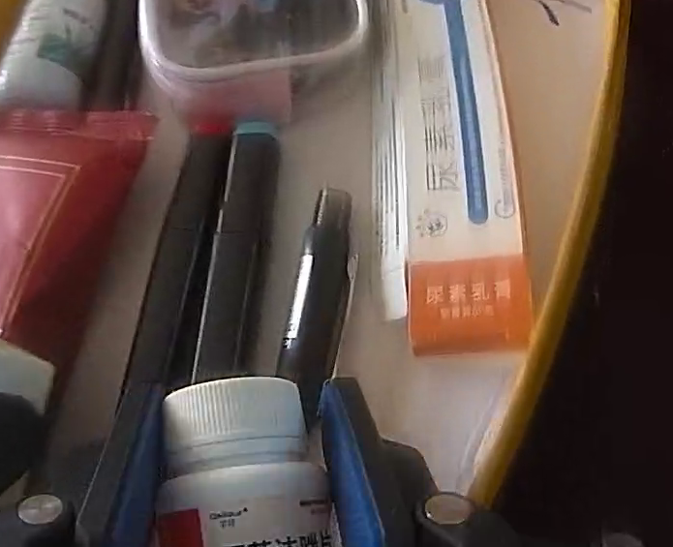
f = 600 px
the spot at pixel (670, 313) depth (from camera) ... 14.2 centimeters
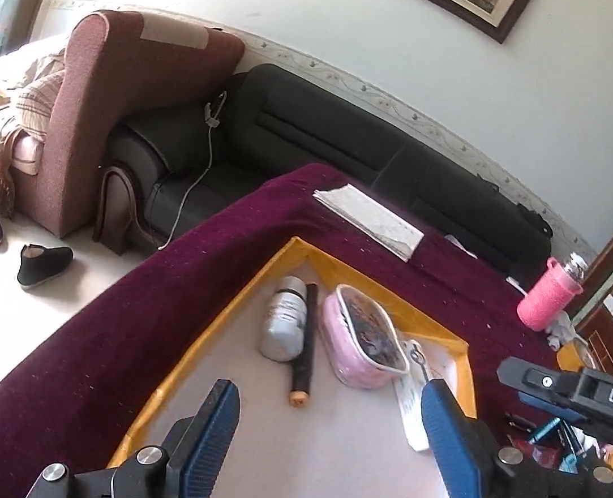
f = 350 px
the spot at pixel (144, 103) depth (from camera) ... 115.2 centimeters
